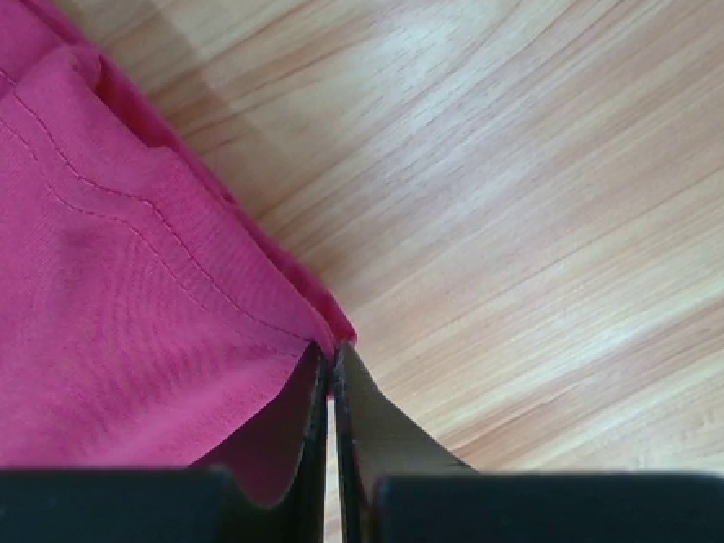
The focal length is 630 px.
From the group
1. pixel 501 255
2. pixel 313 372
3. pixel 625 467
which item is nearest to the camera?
pixel 313 372

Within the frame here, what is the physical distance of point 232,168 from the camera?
0.143m

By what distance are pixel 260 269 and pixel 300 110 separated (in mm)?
38

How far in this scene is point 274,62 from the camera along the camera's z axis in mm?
133

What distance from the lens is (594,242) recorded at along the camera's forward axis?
0.541 ft

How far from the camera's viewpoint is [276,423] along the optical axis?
94 mm

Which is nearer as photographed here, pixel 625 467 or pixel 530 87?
pixel 530 87

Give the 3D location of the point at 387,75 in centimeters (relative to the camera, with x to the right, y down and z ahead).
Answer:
(0.5, -4.2, 13.8)

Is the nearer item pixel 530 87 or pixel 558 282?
pixel 530 87

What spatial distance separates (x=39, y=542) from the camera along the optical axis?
0.102 ft

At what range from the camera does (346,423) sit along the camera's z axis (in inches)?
3.76

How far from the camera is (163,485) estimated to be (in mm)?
33

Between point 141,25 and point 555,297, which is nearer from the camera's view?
point 141,25

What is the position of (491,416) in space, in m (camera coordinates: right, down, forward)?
(0.039, 0.043, 0.191)

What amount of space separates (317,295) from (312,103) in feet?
0.155

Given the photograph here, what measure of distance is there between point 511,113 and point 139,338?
0.105 meters

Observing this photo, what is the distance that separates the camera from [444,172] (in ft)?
0.493

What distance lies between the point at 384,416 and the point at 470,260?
2.92 inches

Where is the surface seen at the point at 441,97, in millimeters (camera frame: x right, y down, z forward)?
(18, -39, 141)

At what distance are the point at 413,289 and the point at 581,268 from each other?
4.5 cm

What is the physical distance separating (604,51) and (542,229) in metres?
0.044

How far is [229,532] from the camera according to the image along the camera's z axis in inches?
1.30

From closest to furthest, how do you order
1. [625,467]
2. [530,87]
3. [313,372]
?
1. [313,372]
2. [530,87]
3. [625,467]
